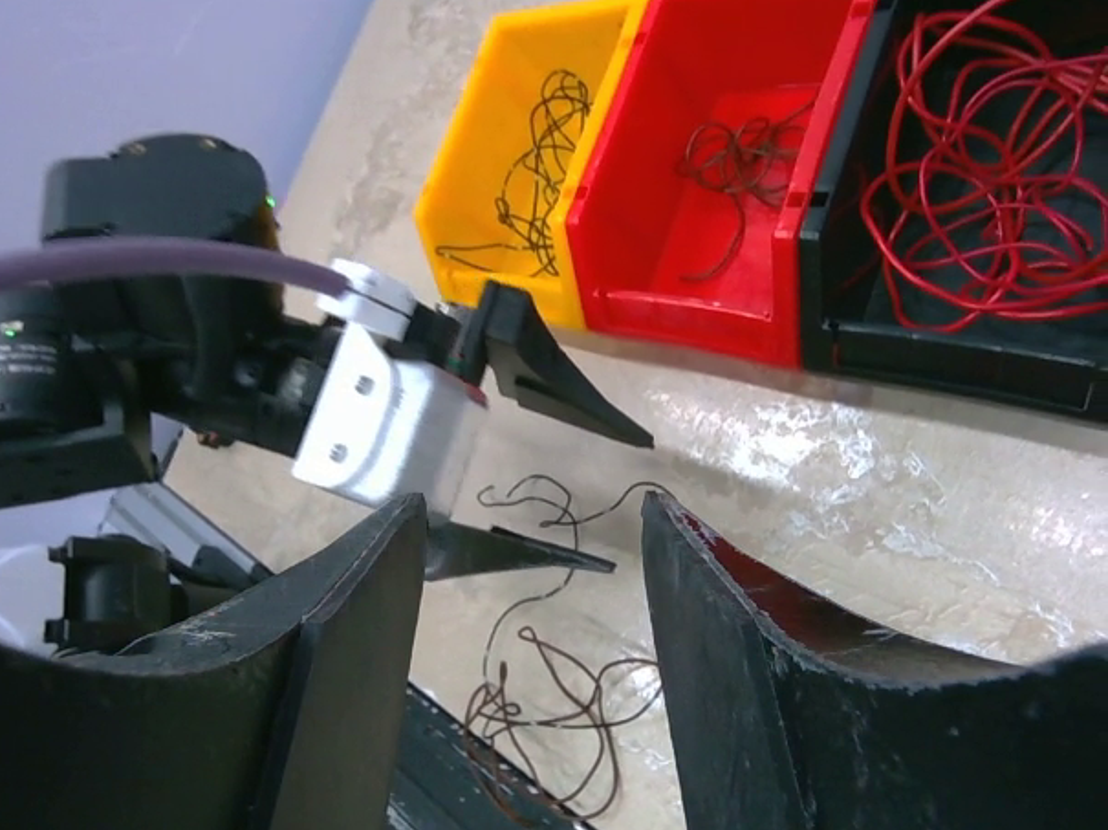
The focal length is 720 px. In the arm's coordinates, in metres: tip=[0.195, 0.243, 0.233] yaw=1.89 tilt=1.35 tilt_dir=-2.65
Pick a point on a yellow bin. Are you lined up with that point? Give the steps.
Yellow bin: pixel (495, 200)
Spot straight below the gripper: (834, 628)
Error right in the picture: about -0.152 m
Error up in the picture: about 0.272 m
Picture right, in the arm's axes = (cos(yaw), sin(yaw)) = (cos(1.89), sin(1.89)) = (-0.314, 0.949)
Picture up, in the arm's axes = (-sin(yaw), cos(yaw)) = (-0.949, -0.314)
Move = error right * picture right + error up * picture up = -0.152 * (-0.314, 0.949) + 0.272 * (-0.949, -0.314) = (-0.210, -0.230) m
Target = tip + move = (0.195, 0.243) + (-0.210, -0.230) = (-0.015, 0.013) m
Length of the move = sqrt((-0.210)^2 + (-0.230)^2) = 0.311 m
Lined up (within 0.02 m)? 0.311 >= 0.02, so no
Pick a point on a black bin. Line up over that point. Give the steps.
Black bin: pixel (1048, 365)
Spot straight below the gripper: (834, 628)
Error right in the picture: about 0.099 m
Error up in the picture: about 0.077 m
Picture right, in the arm's axes = (cos(yaw), sin(yaw)) = (cos(1.89), sin(1.89)) = (-0.314, 0.949)
Picture up, in the arm's axes = (-sin(yaw), cos(yaw)) = (-0.949, -0.314)
Move = error right * picture right + error up * picture up = 0.099 * (-0.314, 0.949) + 0.077 * (-0.949, -0.314) = (-0.104, 0.070) m
Target = tip + move = (0.195, 0.243) + (-0.104, 0.070) = (0.091, 0.313) m
Length of the move = sqrt((-0.104)^2 + 0.070^2) = 0.125 m
Lined up already (within 0.02 m)? 0.125 >= 0.02, so no
